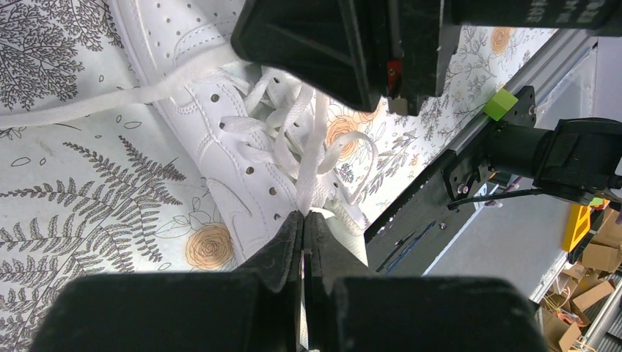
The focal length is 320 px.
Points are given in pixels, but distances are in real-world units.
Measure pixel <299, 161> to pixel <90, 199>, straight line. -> 14.1 centimeters
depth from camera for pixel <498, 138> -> 40.0 centimeters
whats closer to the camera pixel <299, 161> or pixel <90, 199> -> pixel <299, 161>
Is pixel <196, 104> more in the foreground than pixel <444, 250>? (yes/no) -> yes
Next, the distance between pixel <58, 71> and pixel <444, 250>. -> 45.0 centimeters
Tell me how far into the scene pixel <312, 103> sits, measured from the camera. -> 18.1 centimeters
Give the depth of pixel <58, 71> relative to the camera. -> 17.3 centimeters
